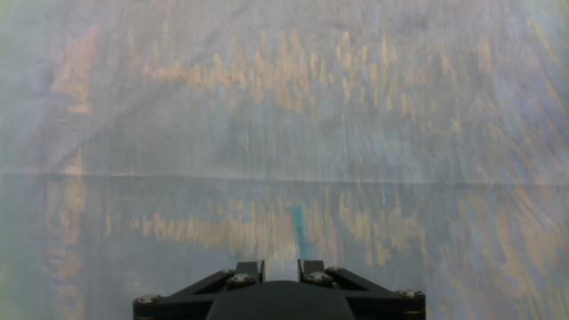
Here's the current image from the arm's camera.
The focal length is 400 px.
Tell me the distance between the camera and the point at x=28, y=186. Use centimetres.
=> ~37.1 centimetres
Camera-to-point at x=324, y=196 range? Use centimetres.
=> ~34.8 centimetres
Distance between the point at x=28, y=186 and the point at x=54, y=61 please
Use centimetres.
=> ~11.7 centimetres
